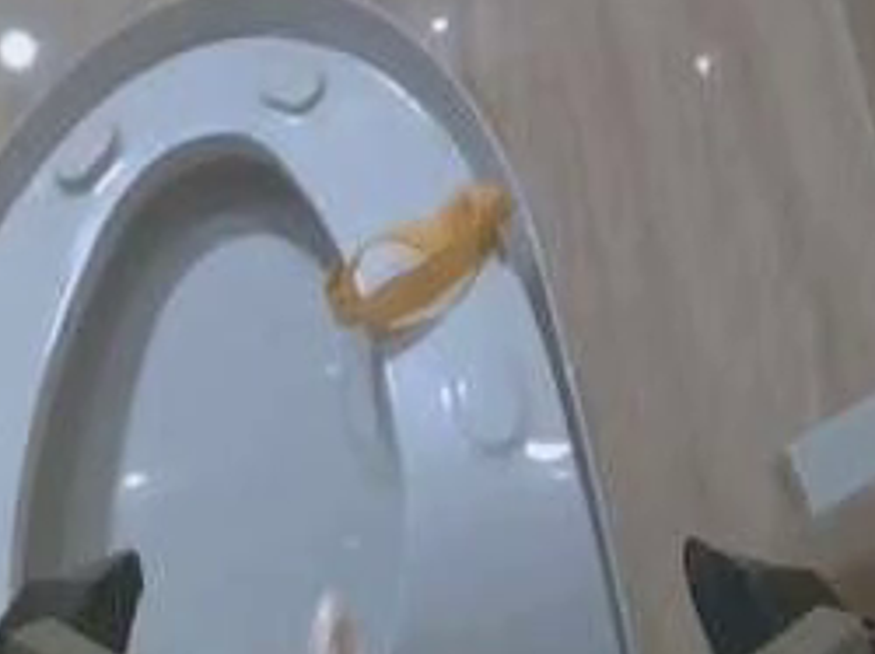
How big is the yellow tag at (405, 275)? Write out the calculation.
Actual span ~ 9.6 cm
Endpoints: (334, 317), (510, 216)
Apparent span = sqrt((510 - 334)**2 + (317 - 216)**2) = 203 px
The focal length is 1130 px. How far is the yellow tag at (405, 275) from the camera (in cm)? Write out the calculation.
Distance = focal length * actual span / apparent span = 1130 * 9.6 / 203 = 53.4 cm
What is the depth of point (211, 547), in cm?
61.0
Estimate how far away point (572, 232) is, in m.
0.896
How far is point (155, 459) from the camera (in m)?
0.639
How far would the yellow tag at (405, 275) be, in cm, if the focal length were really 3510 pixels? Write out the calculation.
Distance = focal length * actual span / apparent span = 3510 * 9.6 / 203 = 166.0 cm
